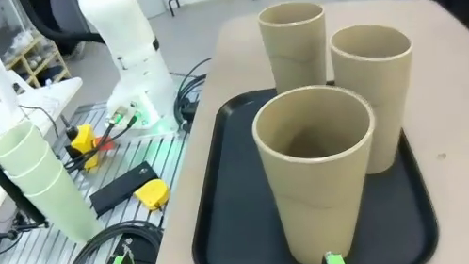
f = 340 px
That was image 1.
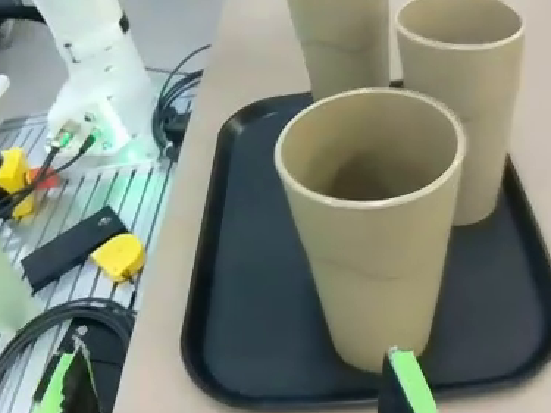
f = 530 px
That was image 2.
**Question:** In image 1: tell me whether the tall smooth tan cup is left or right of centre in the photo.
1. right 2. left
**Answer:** 1. right

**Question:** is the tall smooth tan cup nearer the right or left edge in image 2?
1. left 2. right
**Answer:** 2. right

